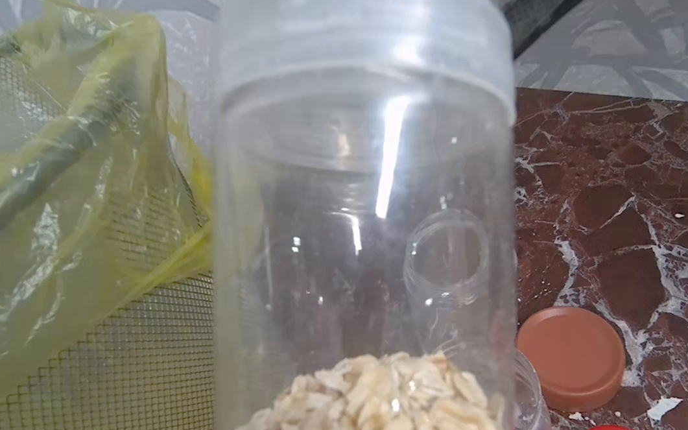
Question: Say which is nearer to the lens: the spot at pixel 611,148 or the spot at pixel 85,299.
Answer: the spot at pixel 85,299

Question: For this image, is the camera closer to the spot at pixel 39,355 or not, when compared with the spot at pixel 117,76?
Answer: yes

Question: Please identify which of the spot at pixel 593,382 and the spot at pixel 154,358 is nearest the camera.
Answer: the spot at pixel 154,358

